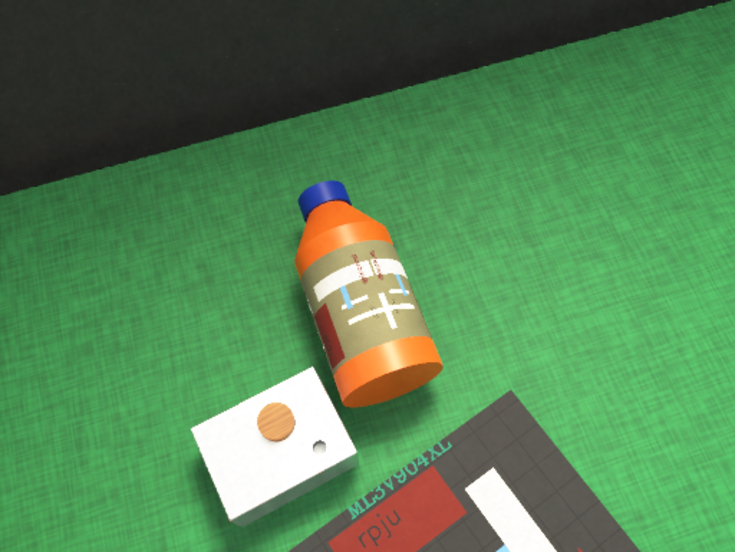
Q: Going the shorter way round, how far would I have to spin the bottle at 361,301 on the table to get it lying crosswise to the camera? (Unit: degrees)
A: 70°.
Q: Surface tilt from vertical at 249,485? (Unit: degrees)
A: 90°.
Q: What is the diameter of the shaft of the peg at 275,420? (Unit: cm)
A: 2 cm.
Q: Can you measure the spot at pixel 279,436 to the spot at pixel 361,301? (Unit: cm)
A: 8 cm.
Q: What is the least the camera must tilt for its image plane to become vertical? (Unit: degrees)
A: 66°.
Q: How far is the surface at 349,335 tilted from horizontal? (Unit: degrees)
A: 32°.
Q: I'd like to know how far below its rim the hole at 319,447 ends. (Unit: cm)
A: 1 cm.
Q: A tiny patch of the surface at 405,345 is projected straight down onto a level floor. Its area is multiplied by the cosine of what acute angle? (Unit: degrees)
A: 21°.
